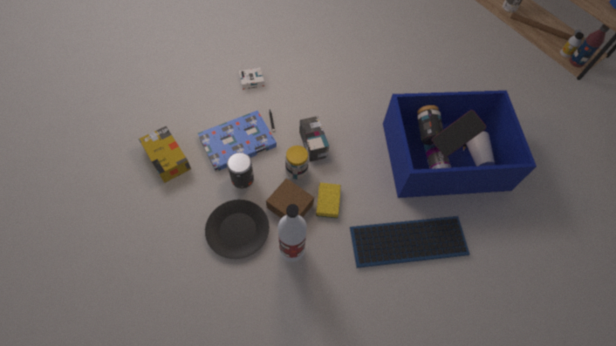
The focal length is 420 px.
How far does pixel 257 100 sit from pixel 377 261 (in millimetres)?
721

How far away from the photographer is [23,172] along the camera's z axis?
1377 mm

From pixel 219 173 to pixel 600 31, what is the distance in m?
1.510

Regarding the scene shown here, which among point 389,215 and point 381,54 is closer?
point 389,215

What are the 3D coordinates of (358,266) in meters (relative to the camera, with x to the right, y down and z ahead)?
(0.150, 0.278, 1.249)

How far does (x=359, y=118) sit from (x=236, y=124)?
0.441m

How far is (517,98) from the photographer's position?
160.4 centimetres

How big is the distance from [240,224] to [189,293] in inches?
9.56

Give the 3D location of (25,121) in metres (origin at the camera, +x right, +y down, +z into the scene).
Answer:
(-0.952, -0.174, 1.469)

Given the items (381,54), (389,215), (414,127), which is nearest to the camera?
(389,215)

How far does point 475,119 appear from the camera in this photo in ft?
4.213

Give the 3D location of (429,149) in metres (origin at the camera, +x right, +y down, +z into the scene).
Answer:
(0.413, -0.079, 1.407)

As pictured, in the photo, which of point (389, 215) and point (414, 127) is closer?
point (389, 215)

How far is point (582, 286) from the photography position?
1254 mm

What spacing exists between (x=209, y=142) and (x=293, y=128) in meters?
0.292

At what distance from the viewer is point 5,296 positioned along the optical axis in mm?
1193

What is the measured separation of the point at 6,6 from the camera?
172.7cm

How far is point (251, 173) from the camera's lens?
4.375ft

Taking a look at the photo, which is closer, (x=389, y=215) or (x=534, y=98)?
(x=389, y=215)

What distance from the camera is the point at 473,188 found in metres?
1.361

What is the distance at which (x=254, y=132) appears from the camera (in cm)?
144.7

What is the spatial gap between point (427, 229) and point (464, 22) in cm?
101.7

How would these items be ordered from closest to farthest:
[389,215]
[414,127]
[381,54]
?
[389,215] < [414,127] < [381,54]
